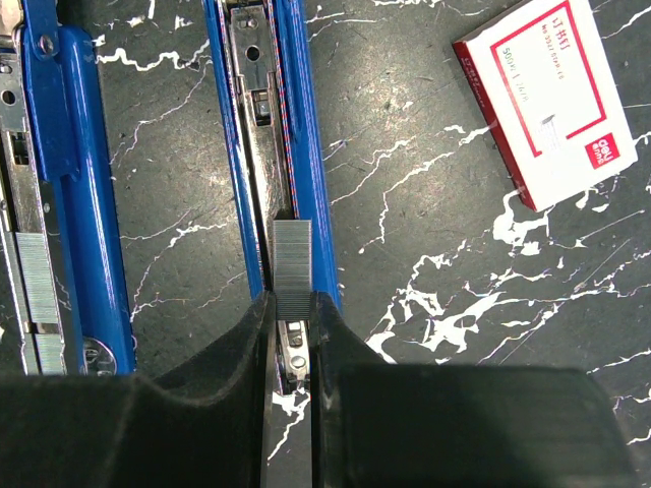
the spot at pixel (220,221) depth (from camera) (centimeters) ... 18
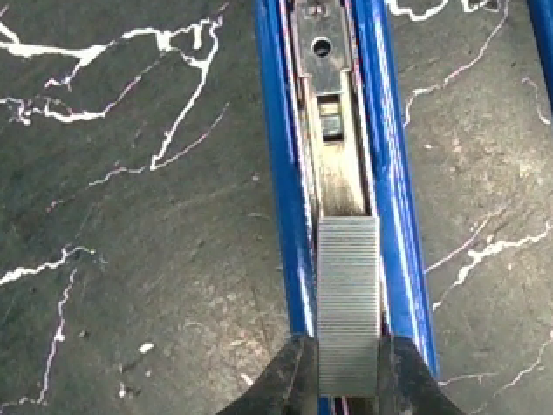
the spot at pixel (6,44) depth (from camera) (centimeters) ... 21
